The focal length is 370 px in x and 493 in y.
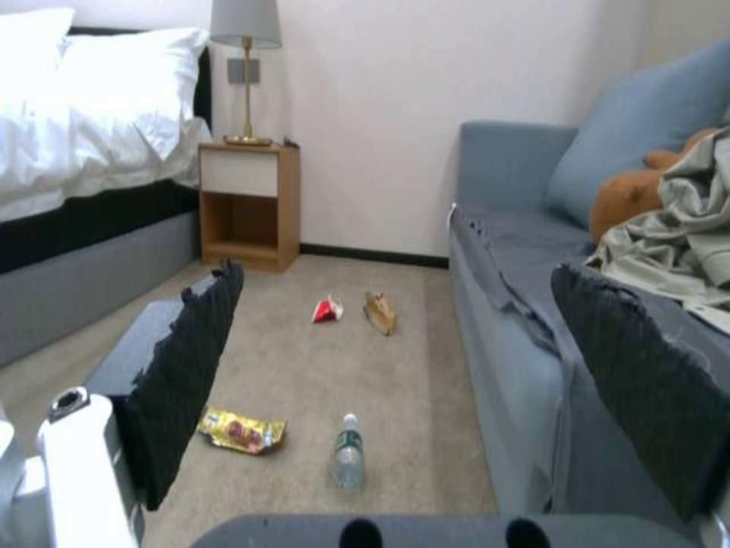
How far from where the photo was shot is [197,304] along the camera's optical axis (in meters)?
0.089

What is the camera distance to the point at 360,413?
942mm

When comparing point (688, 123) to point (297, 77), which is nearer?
point (688, 123)

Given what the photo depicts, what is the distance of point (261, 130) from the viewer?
2016mm

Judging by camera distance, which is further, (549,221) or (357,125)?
(357,125)

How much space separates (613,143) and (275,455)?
1.255 m

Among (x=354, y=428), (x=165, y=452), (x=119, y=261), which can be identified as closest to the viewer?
(x=165, y=452)

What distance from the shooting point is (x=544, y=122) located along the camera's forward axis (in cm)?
181.1

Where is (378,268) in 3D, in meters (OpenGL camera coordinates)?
(0.062, 0.035, -1.972)

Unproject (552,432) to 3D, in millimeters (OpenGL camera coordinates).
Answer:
(241, -151, -481)

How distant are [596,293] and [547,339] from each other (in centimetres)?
47.6

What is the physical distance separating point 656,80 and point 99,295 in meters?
1.875

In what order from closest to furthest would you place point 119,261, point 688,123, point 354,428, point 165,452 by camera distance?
point 165,452 < point 354,428 < point 688,123 < point 119,261

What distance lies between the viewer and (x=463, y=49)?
71.12 inches

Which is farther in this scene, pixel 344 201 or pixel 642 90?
pixel 344 201

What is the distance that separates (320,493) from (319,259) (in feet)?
4.516

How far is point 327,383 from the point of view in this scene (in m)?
1.040

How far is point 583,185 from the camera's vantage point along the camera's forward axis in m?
1.294

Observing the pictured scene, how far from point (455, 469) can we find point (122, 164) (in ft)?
4.217

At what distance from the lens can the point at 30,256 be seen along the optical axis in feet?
3.405

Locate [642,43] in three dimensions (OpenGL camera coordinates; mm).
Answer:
(1250, 798, -1678)

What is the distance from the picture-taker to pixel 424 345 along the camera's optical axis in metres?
1.285

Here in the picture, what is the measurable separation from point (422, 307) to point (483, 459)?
0.746m
